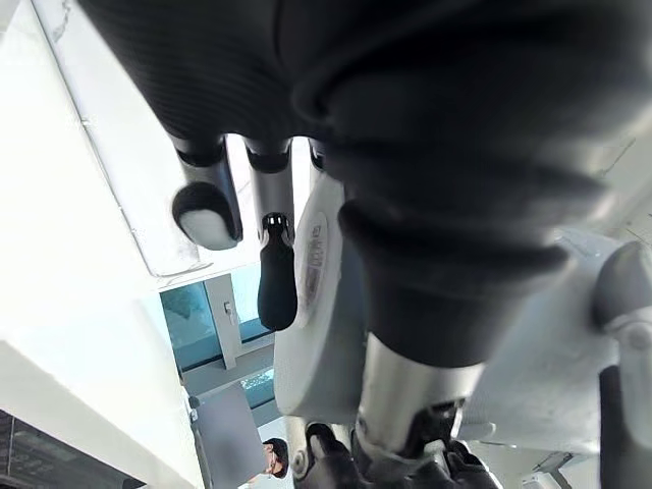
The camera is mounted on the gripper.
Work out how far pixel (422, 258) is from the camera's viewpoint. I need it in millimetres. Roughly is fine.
64 mm
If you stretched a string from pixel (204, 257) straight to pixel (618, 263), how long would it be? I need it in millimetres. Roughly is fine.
911 mm
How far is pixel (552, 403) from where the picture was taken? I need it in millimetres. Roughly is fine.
114 mm
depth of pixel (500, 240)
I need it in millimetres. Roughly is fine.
61 mm
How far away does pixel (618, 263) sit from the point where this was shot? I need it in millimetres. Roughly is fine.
107 mm
